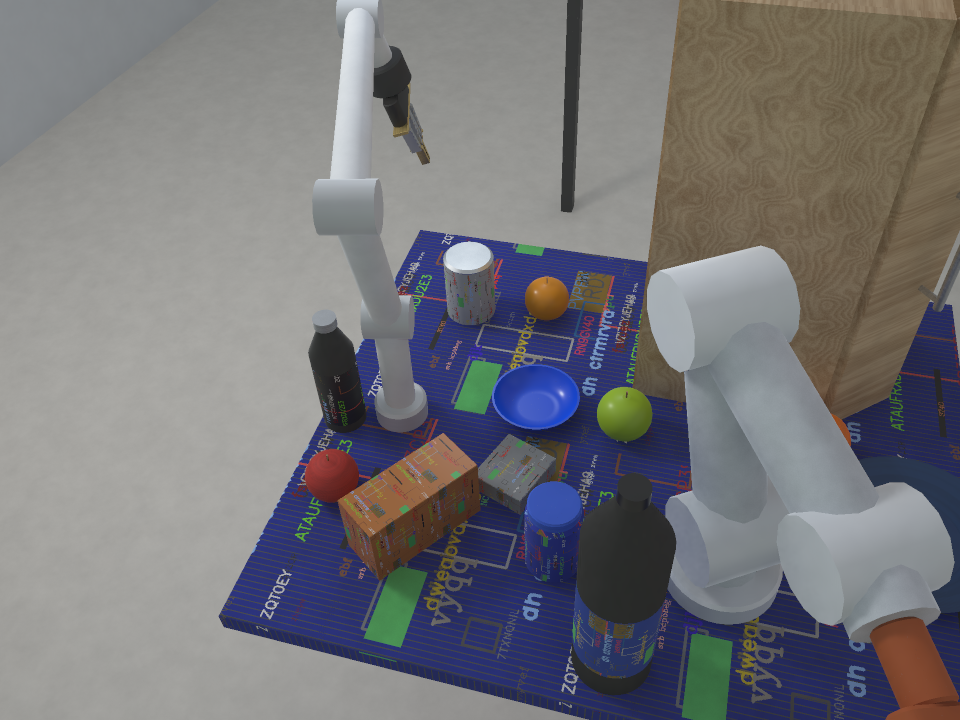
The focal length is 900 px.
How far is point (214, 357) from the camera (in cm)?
253.0
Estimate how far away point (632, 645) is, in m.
0.883
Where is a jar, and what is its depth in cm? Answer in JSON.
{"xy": [553, 531], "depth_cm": 98.2}
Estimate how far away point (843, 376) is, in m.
1.134
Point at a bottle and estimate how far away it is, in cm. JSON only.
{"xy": [621, 588], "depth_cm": 80.7}
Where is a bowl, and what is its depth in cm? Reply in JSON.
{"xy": [535, 397], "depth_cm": 126.0}
